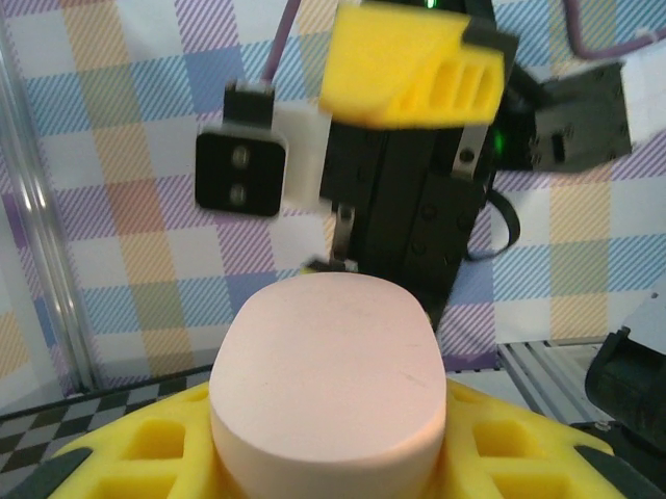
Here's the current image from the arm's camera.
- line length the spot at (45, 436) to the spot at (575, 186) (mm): 806
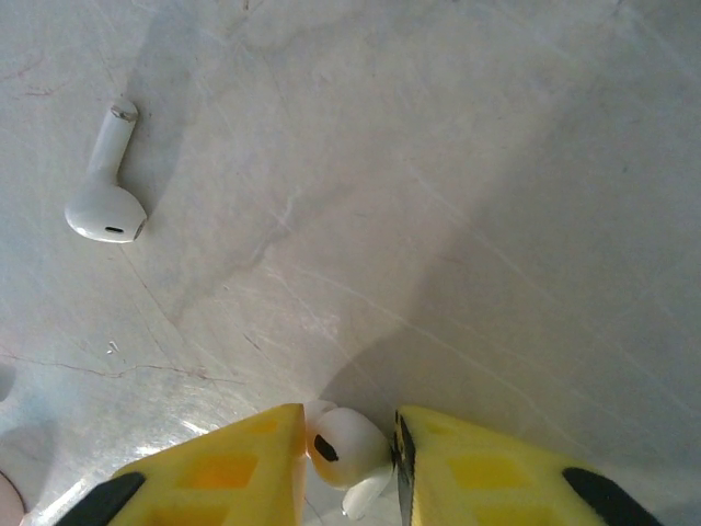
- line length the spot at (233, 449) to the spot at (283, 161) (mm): 52
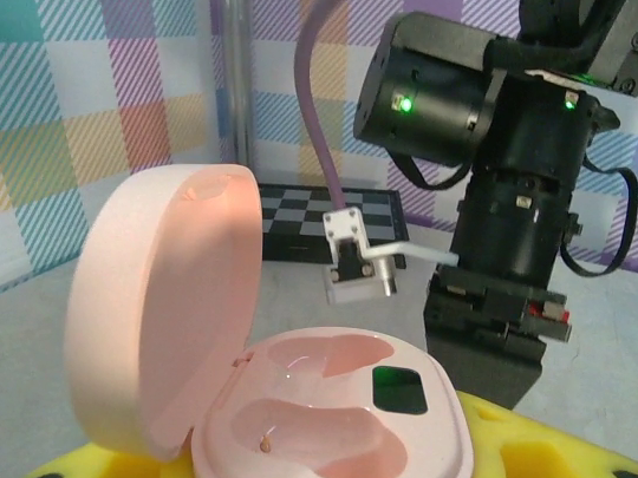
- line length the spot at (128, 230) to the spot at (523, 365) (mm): 224
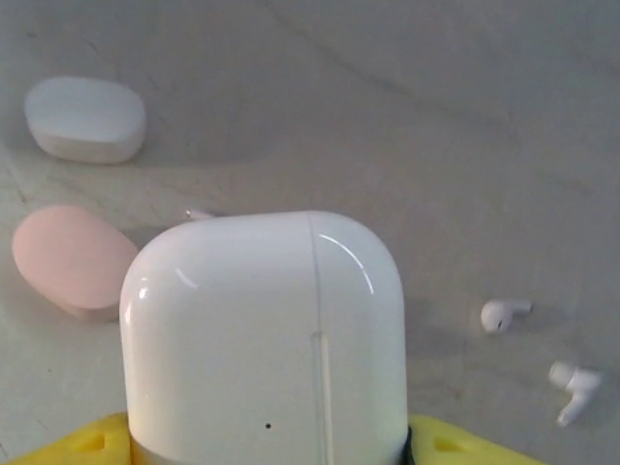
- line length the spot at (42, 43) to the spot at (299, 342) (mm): 303
